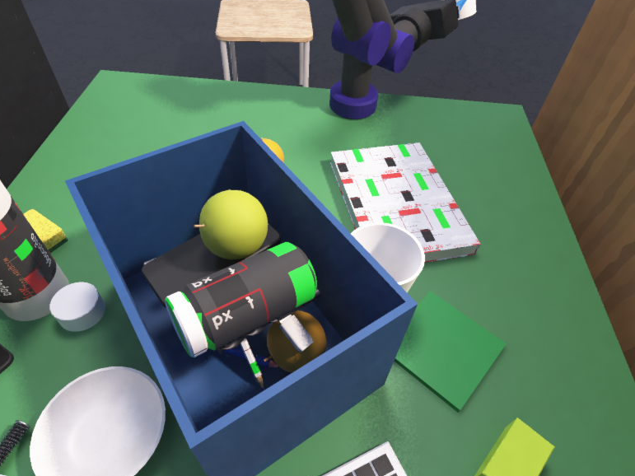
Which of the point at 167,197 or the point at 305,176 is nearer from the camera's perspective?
the point at 167,197

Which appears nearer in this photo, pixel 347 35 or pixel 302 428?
pixel 302 428

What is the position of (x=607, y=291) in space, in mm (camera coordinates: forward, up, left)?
(636, -79, -426)

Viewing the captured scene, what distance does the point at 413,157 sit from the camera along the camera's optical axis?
716 millimetres

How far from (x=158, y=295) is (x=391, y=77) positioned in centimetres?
252.9

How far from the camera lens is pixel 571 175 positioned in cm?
75.8

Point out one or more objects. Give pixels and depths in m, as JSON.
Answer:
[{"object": "plug", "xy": [296, 333], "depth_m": 0.436}, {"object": "jar", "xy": [241, 298], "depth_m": 0.370}, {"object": "cylinder", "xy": [77, 306], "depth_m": 0.503}, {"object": "book", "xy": [403, 198], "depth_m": 0.652}]

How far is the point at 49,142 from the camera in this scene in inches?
28.91

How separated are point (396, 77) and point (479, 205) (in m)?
2.206

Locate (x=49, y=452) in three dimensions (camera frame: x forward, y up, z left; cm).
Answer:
(41.3, -20.5, 25.5)

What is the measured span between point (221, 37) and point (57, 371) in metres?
1.797

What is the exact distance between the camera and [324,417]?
1.402ft

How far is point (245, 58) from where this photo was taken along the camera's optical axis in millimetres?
2734

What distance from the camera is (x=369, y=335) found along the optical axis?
33.9 cm

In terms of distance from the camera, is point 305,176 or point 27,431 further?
point 305,176

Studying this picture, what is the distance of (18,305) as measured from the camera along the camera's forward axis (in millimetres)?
494

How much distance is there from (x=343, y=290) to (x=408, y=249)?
0.101 metres

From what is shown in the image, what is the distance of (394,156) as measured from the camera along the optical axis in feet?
2.349
